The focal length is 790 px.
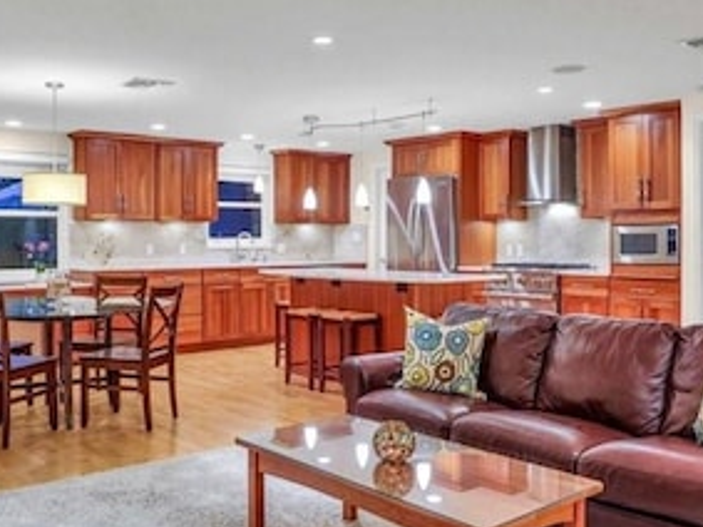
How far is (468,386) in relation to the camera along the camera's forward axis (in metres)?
3.95

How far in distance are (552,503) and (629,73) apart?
3794 mm

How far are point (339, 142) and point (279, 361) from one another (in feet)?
9.86

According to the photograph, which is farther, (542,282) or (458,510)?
(542,282)

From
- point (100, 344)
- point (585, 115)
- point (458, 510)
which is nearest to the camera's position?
point (458, 510)

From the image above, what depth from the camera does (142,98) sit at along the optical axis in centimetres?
616

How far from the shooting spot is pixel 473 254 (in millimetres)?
8585

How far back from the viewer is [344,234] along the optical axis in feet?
34.9

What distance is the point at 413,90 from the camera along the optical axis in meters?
5.99

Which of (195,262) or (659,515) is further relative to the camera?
(195,262)

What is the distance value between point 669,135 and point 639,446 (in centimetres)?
430

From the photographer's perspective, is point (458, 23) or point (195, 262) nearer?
point (458, 23)

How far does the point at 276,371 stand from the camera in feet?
23.8

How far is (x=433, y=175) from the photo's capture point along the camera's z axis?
8520 millimetres

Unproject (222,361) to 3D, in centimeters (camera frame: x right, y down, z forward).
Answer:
(-130, 97, 788)

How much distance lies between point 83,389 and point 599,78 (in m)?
4.13

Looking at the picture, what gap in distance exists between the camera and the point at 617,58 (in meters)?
5.00

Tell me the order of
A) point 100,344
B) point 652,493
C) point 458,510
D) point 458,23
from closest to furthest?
point 458,510
point 652,493
point 458,23
point 100,344

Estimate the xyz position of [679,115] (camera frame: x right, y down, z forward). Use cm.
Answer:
(268, -122, 659)

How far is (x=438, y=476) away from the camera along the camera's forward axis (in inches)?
109

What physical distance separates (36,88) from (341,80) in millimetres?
2238

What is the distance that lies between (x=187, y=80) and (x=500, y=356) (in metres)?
3.00

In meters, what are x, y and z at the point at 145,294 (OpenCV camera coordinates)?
(-1.41, 0.21, 5.34)
